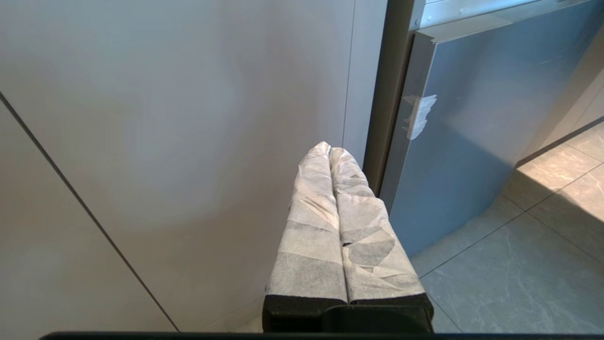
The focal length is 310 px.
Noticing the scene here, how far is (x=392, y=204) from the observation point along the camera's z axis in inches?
29.72

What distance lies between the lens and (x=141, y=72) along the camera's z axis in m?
0.35

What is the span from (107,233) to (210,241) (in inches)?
7.31

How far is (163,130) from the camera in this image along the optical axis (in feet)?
1.31

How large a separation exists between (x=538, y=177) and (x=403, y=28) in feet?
4.13

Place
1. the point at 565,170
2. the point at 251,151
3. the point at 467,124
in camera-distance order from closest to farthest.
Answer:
1. the point at 251,151
2. the point at 467,124
3. the point at 565,170

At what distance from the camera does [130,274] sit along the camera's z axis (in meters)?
0.51

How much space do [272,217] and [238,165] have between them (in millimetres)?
187

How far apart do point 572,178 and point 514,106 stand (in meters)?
0.93

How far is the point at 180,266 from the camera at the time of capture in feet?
1.89

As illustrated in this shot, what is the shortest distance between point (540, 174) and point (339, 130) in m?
1.28

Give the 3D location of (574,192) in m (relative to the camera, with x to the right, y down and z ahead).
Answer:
(1.181, 0.078, 1.317)

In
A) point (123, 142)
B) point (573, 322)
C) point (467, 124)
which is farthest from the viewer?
point (573, 322)

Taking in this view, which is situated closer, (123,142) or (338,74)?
(123,142)

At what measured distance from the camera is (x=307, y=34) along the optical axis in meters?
0.45

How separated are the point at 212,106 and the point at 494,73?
0.58 metres

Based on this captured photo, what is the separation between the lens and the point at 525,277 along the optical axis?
3.440 ft

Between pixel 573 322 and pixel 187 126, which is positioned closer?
pixel 187 126

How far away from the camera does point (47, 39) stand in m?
0.28

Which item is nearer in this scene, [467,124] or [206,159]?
[206,159]

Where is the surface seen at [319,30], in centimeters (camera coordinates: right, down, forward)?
(2.6, -21.5, 45.7)

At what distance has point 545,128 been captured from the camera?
123.1cm

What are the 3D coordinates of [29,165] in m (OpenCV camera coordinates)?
(-0.295, -0.010, 0.329)
